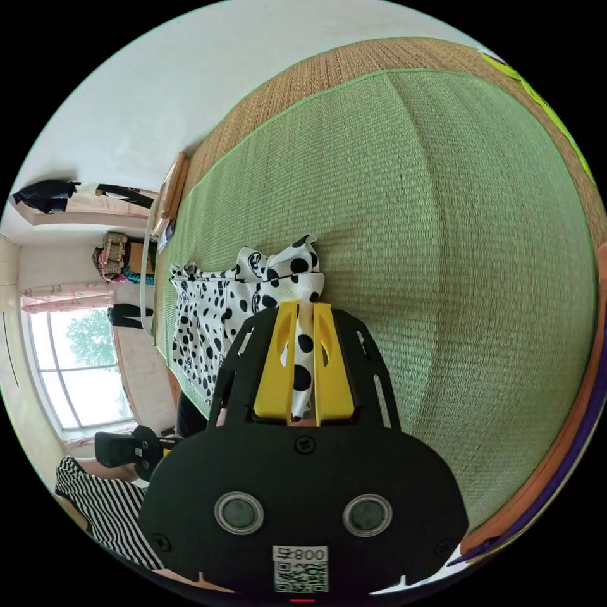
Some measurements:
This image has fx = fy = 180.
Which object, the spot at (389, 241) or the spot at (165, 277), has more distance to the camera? The spot at (165, 277)
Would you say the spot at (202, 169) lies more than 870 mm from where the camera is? No
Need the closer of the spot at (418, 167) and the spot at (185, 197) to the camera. The spot at (418, 167)
